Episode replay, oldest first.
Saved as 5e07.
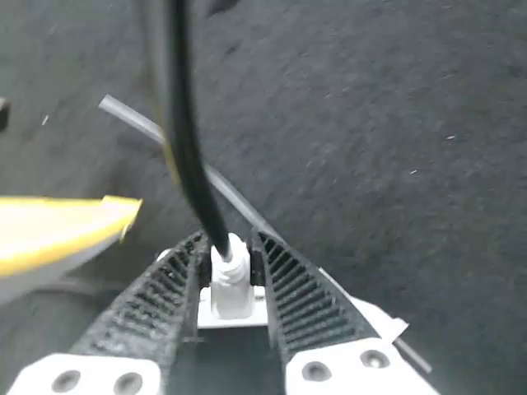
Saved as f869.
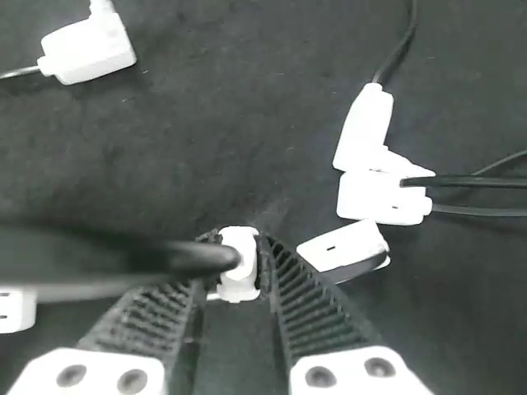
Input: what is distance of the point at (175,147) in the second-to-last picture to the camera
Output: 6.7 cm.
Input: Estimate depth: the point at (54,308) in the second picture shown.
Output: 23.0 cm.
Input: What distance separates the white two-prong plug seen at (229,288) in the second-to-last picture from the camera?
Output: 12.2 cm.
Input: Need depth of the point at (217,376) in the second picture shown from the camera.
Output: 22.7 cm.
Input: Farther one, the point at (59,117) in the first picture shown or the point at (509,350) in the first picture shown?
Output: The point at (59,117) in the first picture shown.
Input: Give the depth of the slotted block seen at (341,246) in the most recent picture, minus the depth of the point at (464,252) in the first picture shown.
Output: 7.2 cm.
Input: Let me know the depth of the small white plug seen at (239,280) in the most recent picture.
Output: 12.4 cm.
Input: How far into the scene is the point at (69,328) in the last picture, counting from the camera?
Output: 22.9 cm.
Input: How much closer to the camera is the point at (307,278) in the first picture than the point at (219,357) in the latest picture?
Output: 12.4 cm.
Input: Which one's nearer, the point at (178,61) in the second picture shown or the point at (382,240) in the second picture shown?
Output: The point at (382,240) in the second picture shown.
